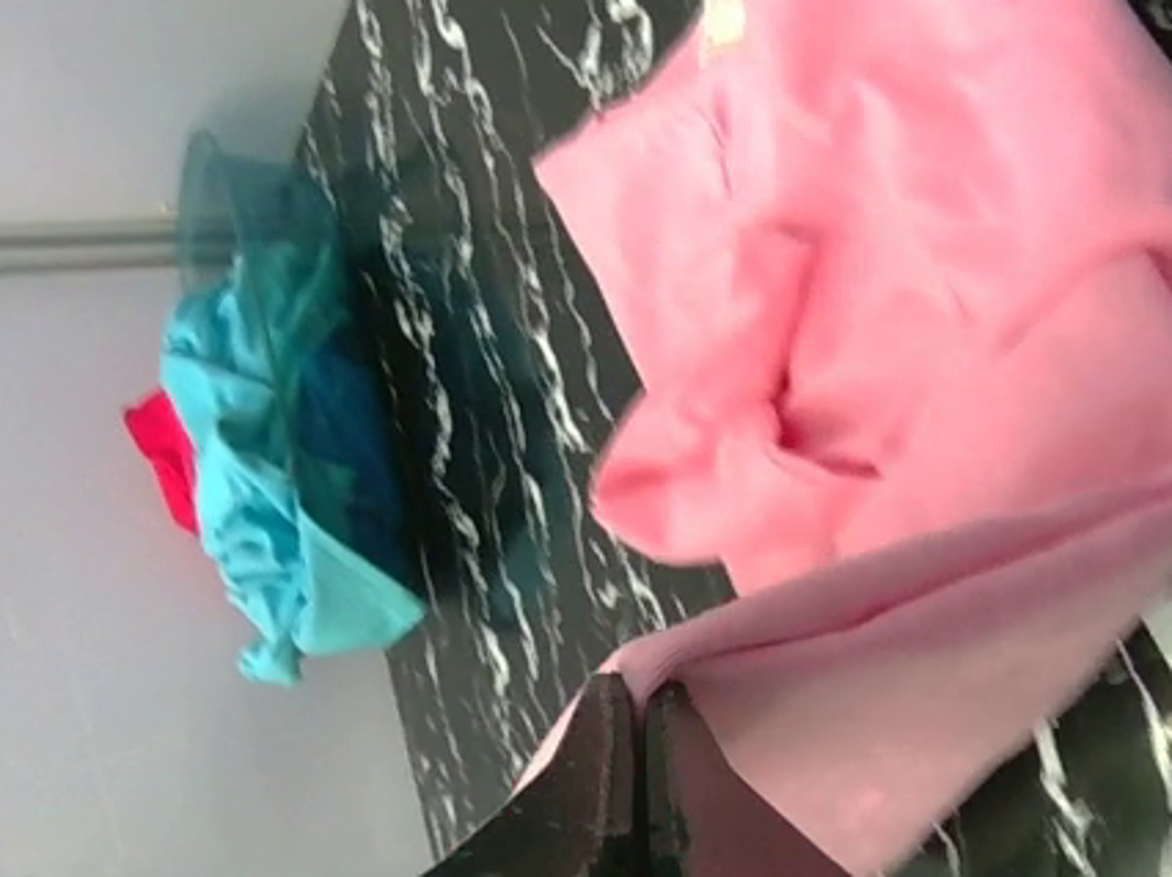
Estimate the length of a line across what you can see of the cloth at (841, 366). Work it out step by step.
Real size: about 20.2 cm
Opposite edges: (668, 560), (1141, 31)
Size in pixels = sqrt((1141 - 668)^2 + (560 - 31)^2) = 710 px
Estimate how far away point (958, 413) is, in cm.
25.2
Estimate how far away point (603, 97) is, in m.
0.423
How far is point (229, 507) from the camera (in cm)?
66.7
